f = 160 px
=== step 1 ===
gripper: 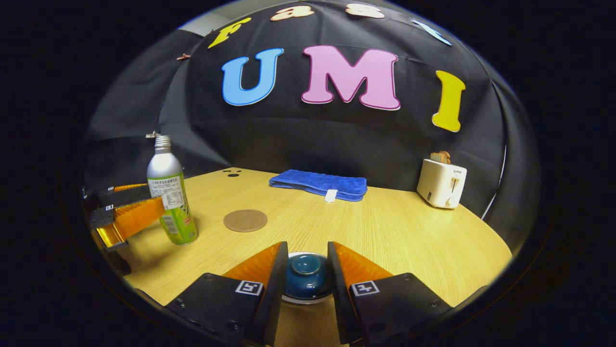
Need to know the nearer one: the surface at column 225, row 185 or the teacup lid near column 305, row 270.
Depth-wise, of the surface at column 225, row 185 and the teacup lid near column 305, row 270, the nearer is the teacup lid near column 305, row 270.
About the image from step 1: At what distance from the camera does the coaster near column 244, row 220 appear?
From the lens, the coaster near column 244, row 220 is about 31.6cm away.
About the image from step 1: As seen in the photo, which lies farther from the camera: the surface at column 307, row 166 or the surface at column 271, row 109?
Between the surface at column 307, row 166 and the surface at column 271, row 109, the object deeper in the scene is the surface at column 307, row 166.
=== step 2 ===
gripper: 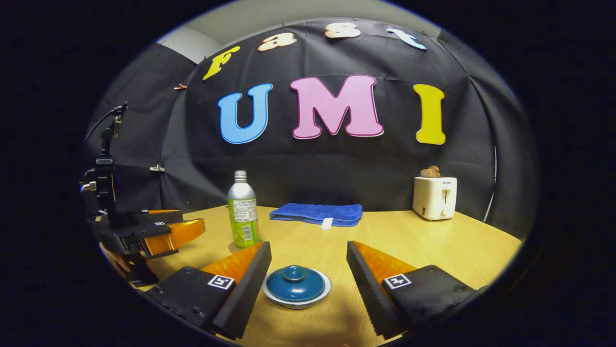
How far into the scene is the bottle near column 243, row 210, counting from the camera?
From where the picture was taken, the bottle near column 243, row 210 is about 29.8cm away.
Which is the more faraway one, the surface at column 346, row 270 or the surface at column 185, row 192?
In terms of distance to the camera, between the surface at column 346, row 270 and the surface at column 185, row 192 the larger belongs to the surface at column 185, row 192.
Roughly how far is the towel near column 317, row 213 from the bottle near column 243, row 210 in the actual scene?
Going straight from the towel near column 317, row 213 to the bottle near column 243, row 210 covers 37.7cm.
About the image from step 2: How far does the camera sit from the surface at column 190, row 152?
The surface at column 190, row 152 has a depth from the camera of 74.4cm.
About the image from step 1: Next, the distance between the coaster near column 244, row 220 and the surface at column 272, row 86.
From the coaster near column 244, row 220 to the surface at column 272, row 86 it is 58.5cm.
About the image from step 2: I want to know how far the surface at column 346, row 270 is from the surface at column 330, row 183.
The real-world distance between the surface at column 346, row 270 and the surface at column 330, row 183 is approximately 48.6cm.
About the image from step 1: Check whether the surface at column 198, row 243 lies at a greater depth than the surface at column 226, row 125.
no
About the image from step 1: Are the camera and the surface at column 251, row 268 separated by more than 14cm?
no
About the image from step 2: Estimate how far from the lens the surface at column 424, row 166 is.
The depth at the surface at column 424, row 166 is 56.4cm.
